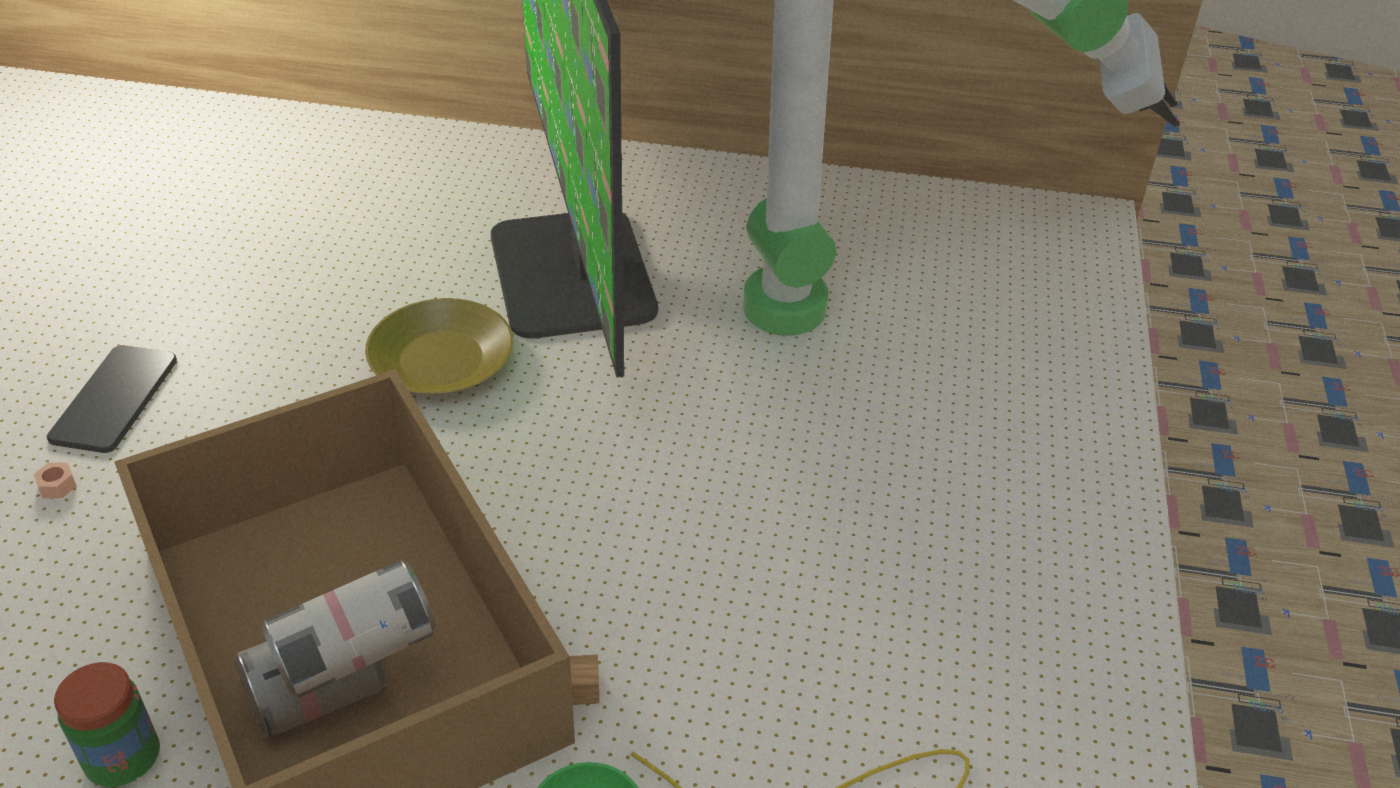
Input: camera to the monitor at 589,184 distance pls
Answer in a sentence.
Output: The distance between the camera and the monitor at 589,184 comes out to 1.33 m.
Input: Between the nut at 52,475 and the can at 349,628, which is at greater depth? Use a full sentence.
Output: Of the nut at 52,475 and the can at 349,628, the one with the larger depth is the nut.
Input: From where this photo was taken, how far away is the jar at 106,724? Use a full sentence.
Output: The jar at 106,724 lies at roughly 1.05 m from the camera.
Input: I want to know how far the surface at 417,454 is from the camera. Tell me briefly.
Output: The depth of the surface at 417,454 is 1.30 m.
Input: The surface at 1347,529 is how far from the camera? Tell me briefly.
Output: The scene depth at the surface at 1347,529 is 2.56 m.
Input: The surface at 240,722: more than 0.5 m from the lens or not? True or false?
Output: True.
